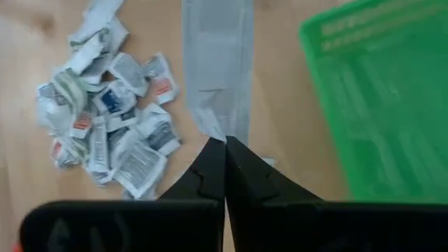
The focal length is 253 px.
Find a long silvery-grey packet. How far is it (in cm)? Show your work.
Position in the image: (217, 57)
Edges: (182, 55), (253, 58)
Apparent span = √((253 − 182)² + (58 − 55)²) = 71 px
Actual span ≈ 3.1 cm
Depth = focal length × actual span / apparent span = 253 × 3.1 / 71 = 11.0 cm
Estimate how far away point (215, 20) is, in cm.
11.1
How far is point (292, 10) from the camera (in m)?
0.232
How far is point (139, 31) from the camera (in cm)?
29.2
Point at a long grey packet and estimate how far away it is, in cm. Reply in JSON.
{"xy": [217, 129], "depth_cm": 10.8}
